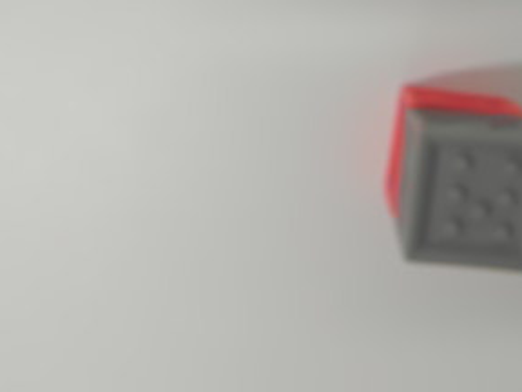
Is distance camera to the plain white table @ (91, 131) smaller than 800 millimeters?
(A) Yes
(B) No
(A) Yes

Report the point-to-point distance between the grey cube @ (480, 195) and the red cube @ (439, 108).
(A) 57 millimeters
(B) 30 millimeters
(A) 57 millimeters

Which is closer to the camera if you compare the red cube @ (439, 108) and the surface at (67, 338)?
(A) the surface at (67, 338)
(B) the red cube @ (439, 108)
(B) the red cube @ (439, 108)

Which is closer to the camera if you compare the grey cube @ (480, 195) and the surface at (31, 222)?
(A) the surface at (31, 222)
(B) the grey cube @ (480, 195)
(B) the grey cube @ (480, 195)

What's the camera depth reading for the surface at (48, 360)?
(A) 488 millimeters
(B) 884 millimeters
(A) 488 millimeters

